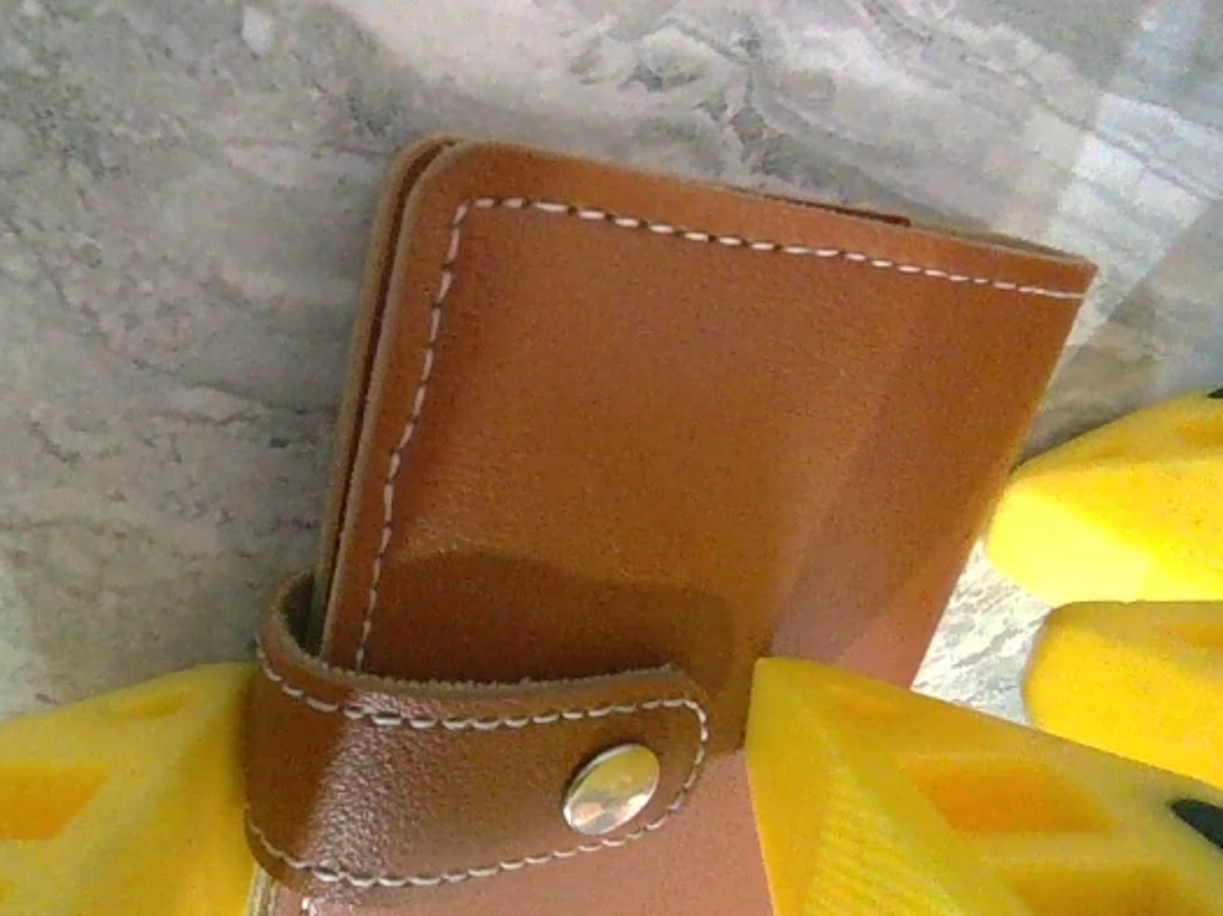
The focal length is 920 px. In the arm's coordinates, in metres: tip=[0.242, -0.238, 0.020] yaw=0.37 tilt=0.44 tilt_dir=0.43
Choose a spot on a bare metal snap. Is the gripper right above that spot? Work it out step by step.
Bare metal snap: at (609, 788)
Going straight down, the gripper lands at: (508, 709)
Offset right in the picture: about 0.002 m
Offset up in the picture: about 0.003 m
Picture right, in the arm's axes = (cos(yaw), sin(yaw)) = (cos(0.37), sin(0.37)) = (0.932, 0.362)
Picture up, in the arm's axes = (-sin(yaw), cos(yaw)) = (-0.362, 0.932)
Move = offset right * picture right + offset up * picture up = 0.002 * (0.932, 0.362) + 0.003 * (-0.362, 0.932) = (0.001, 0.004) m
New position = tip + move = (0.242, -0.238) + (0.001, 0.004) = (0.243, -0.234) m
Length of the move = sqrt(0.001^2 + 0.004^2) = 0.004 m
Lined up (within 0.02 m)? 0.004 < 0.02, so yes
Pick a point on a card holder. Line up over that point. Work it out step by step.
Card holder: at (672, 434)
Going straight down, the gripper lands at: (508, 709)
Offset right in the picture: about 0.010 m
Offset up in the picture: about 0.035 m
Picture right, in the arm's axes = (cos(yaw), sin(yaw)) = (cos(0.37), sin(0.37)) = (0.932, 0.362)
Picture up, in the arm's axes = (-sin(yaw), cos(yaw)) = (-0.362, 0.932)
Move = offset right * picture right + offset up * picture up = 0.010 * (0.932, 0.362) + 0.035 * (-0.362, 0.932) = (-0.003, 0.036) m
New position = tip + move = (0.242, -0.238) + (-0.003, 0.036) = (0.239, -0.202) m
Length of the move = sqrt((-0.003)^2 + 0.036^2) = 0.036 m
Lined up already (within 0.02 m)? 0.036 >= 0.02, so no
